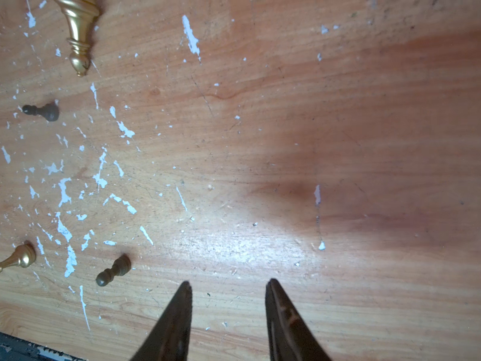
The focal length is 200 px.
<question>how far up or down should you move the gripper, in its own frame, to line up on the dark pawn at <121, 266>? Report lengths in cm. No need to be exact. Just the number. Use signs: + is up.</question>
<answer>-7</answer>
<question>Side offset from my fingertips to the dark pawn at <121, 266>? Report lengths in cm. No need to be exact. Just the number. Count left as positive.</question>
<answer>10</answer>
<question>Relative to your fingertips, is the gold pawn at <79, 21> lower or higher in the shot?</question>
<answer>Higher</answer>
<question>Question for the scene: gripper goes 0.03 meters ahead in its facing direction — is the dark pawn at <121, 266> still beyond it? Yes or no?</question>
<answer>Yes</answer>
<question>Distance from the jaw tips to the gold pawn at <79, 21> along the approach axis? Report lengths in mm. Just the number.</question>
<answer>130</answer>
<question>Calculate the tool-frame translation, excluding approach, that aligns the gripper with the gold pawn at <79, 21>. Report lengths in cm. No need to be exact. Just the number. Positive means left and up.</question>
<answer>[12, 12]</answer>
